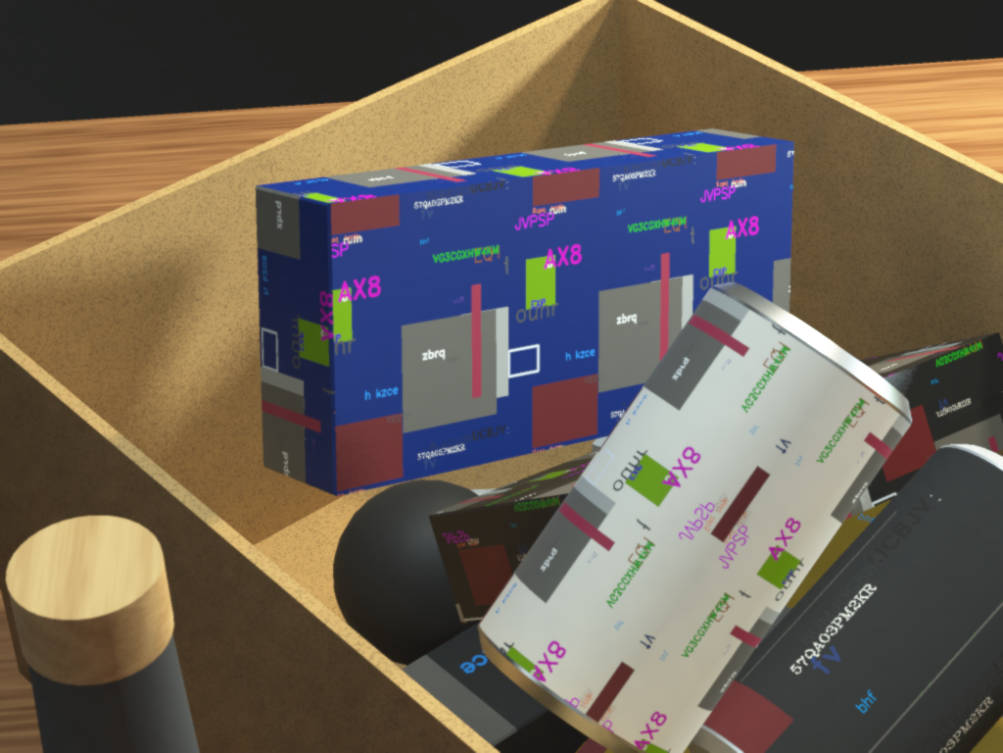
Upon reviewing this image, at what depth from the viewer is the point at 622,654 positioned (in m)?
0.618

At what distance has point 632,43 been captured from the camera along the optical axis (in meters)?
0.913

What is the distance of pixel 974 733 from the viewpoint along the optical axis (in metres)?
0.679

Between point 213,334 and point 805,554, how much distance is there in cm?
29.0

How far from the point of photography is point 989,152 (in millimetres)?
1120

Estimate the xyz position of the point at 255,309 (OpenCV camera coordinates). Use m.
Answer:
(-0.089, -0.024, 0.854)

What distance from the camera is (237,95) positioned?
2890mm

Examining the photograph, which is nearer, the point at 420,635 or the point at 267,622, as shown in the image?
the point at 267,622

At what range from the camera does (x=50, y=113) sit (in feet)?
9.431

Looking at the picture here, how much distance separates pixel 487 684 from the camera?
0.791 meters

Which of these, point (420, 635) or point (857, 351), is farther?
point (857, 351)

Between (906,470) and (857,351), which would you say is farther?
(857,351)

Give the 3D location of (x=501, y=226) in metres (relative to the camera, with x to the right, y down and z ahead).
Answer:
(0.000, -0.044, 0.697)

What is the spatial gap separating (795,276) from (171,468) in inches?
9.65

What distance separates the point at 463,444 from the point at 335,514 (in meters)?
0.229

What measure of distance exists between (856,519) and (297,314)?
0.787ft

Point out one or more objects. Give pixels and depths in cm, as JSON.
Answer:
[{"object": "can", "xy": [692, 525], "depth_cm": 61.7}]

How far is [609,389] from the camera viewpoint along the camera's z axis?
736 millimetres
